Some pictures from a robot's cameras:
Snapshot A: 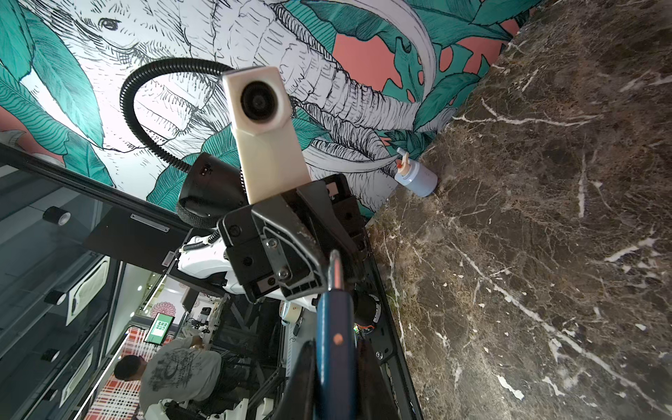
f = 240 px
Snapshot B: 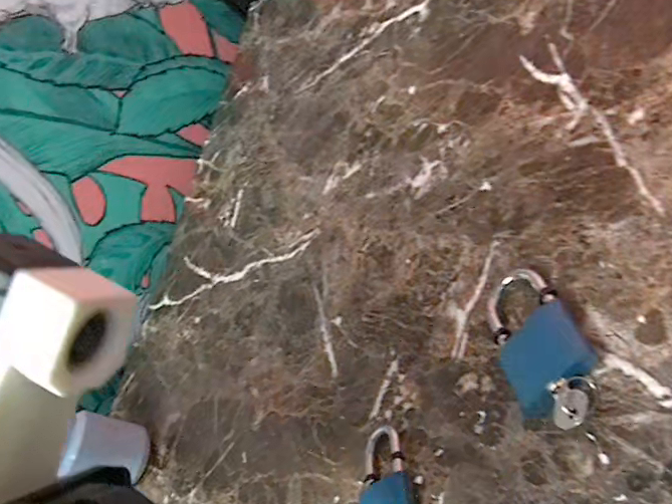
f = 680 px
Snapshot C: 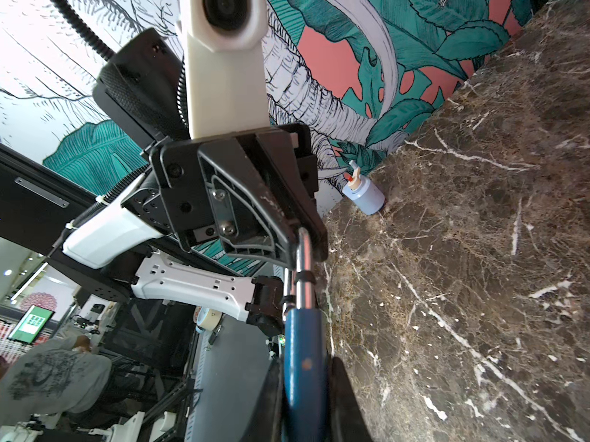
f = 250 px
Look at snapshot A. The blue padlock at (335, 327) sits 7.0 cm from the camera.
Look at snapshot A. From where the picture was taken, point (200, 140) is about 60.8 cm away.
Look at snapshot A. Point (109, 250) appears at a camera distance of 72.2 cm.
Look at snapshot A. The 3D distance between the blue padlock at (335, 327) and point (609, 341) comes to 32.1 cm.
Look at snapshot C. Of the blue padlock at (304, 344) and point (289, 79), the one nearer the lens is the blue padlock at (304, 344).
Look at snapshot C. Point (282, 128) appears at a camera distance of 17.7 cm.
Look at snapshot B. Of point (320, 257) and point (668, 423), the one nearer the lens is point (668, 423).
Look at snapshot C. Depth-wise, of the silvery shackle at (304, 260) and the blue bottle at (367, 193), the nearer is the silvery shackle.
